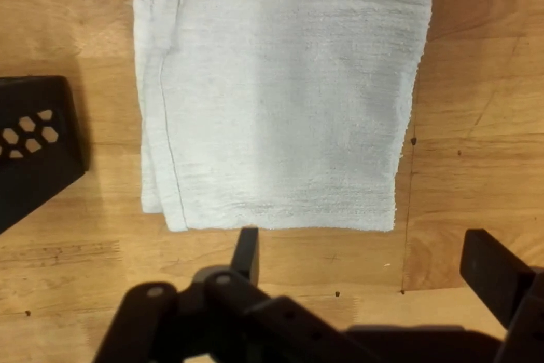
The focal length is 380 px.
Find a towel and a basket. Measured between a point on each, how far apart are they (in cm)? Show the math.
Towel: pixel (278, 114), depth: about 28.3 cm
Basket: pixel (14, 182), depth: about 22.8 cm
Gap across the image: about 16.4 cm
Depth gap = 28.3 - 22.8 = 5.5 cm
Straight-line distance = sqrt(gap across the image^2 + depth gap^2) = sqrt(16.4^2 + 5.5^2) = 17.3 cm
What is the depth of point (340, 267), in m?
0.36
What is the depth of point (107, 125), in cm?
30.4
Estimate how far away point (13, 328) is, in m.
0.37
